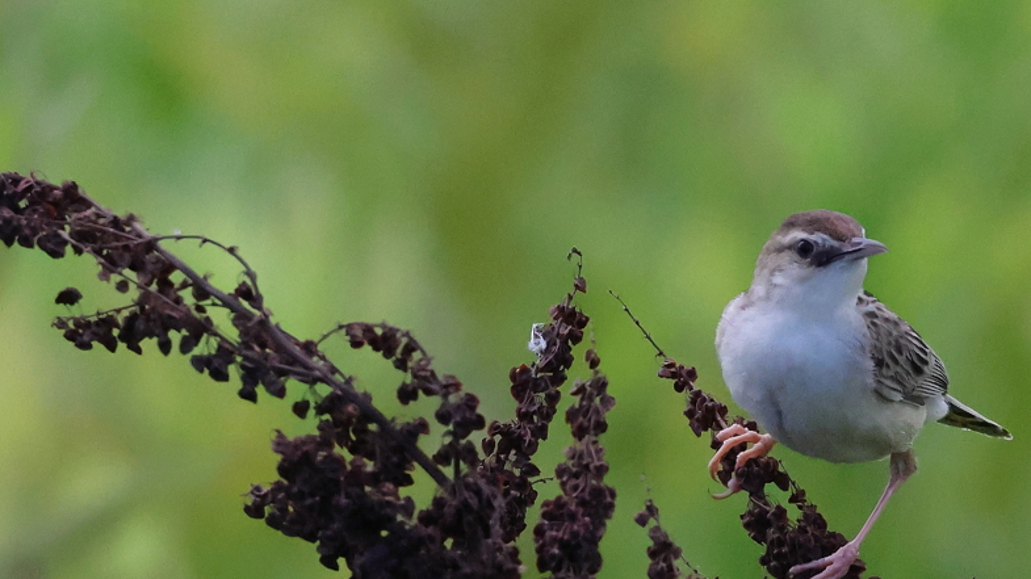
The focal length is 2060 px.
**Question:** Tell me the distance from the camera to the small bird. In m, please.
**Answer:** 0.422

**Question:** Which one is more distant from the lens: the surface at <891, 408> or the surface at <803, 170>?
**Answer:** surface at <803, 170>

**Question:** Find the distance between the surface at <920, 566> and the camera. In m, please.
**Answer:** 0.538

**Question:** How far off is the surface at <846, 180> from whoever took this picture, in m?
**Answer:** 0.555

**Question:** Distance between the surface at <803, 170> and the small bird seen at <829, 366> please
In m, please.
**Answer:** 0.150

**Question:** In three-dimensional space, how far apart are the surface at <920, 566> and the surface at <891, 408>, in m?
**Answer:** 0.121

